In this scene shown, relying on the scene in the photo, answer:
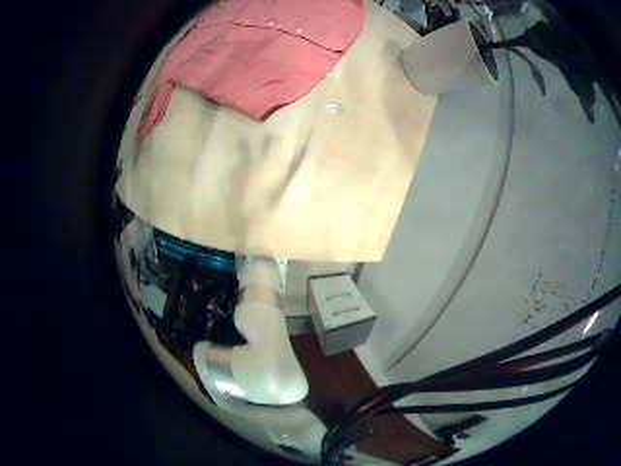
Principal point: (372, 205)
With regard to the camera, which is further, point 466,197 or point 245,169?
point 466,197

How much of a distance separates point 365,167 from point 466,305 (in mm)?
797

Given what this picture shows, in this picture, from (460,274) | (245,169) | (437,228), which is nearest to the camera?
(245,169)

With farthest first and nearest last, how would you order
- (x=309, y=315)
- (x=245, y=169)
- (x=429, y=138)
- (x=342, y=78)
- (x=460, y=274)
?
1. (x=309, y=315)
2. (x=429, y=138)
3. (x=460, y=274)
4. (x=342, y=78)
5. (x=245, y=169)

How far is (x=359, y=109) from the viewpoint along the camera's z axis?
28.6cm

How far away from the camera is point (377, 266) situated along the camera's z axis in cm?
112.8

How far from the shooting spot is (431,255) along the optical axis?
78.1cm

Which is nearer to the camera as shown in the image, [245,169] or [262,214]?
[245,169]

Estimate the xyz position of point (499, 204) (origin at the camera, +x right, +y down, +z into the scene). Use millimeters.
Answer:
(585, -1, 535)

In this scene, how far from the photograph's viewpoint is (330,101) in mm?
251

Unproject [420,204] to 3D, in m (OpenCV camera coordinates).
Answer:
(0.301, -0.002, 0.900)

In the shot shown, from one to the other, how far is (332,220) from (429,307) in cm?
80.8

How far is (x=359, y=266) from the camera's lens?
1.311 meters

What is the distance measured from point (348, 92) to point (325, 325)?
115.4 centimetres

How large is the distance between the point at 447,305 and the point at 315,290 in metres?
0.943

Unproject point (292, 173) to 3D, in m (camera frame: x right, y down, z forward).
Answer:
(-0.158, -0.061, 0.259)

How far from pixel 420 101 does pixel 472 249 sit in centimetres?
67.6

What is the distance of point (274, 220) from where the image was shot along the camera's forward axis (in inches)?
10.42

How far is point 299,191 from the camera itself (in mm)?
277

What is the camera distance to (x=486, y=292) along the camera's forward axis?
0.502 m

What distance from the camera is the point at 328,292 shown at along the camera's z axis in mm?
1026

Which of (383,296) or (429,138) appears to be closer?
(429,138)

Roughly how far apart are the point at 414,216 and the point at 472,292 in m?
0.555
